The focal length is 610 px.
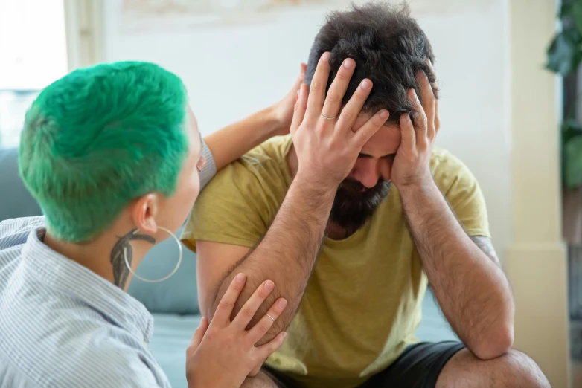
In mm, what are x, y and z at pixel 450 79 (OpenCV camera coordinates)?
(606, -434, 2301)

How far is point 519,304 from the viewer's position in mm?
2270

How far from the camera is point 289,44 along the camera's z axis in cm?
244

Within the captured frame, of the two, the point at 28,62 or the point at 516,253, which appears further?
the point at 28,62

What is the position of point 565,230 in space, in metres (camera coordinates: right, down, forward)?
(1.06, 0.14, 2.33)

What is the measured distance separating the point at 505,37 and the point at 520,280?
35.6 inches

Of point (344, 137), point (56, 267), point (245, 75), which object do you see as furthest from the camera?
point (245, 75)

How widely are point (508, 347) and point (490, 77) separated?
4.27ft

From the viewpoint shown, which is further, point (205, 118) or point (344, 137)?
point (205, 118)

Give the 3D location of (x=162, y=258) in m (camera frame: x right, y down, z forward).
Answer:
(-0.45, 0.23, 2.13)

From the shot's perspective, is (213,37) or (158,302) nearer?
(158,302)

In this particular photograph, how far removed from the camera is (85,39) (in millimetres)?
2680

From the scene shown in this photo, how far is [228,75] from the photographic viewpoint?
2514mm

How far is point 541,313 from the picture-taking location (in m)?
2.26

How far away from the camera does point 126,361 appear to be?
2.62 feet

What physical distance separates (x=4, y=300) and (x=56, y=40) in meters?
2.19

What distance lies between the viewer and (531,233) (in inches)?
88.4

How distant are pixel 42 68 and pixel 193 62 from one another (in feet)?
2.48

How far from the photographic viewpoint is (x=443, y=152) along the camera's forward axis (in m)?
1.57

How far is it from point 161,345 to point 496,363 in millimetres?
999

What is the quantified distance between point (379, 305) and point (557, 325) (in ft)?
3.77

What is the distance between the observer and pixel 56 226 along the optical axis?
880 mm

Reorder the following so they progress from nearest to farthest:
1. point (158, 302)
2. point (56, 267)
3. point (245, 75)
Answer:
point (56, 267) < point (158, 302) < point (245, 75)
